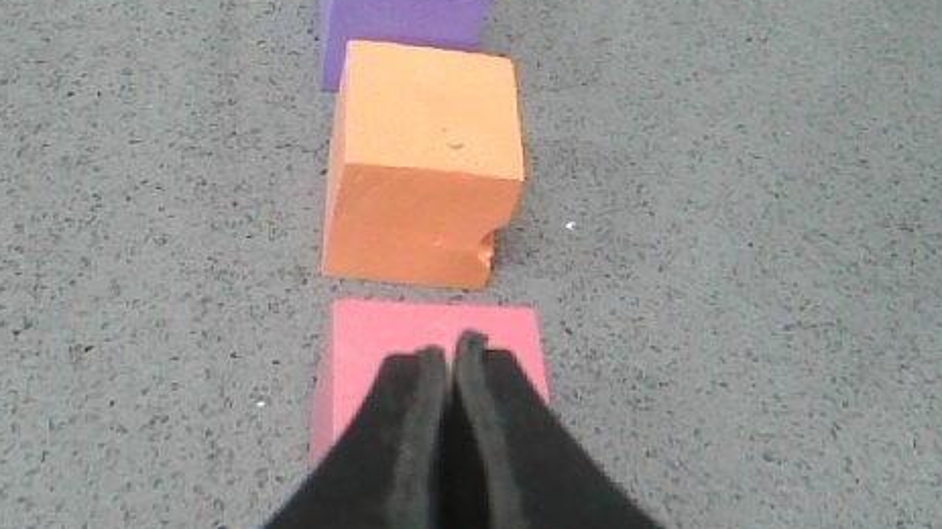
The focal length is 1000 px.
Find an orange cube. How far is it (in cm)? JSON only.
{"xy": [426, 155], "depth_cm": 32.0}
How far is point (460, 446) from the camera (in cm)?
10.6
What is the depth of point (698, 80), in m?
0.474
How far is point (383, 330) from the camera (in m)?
0.276
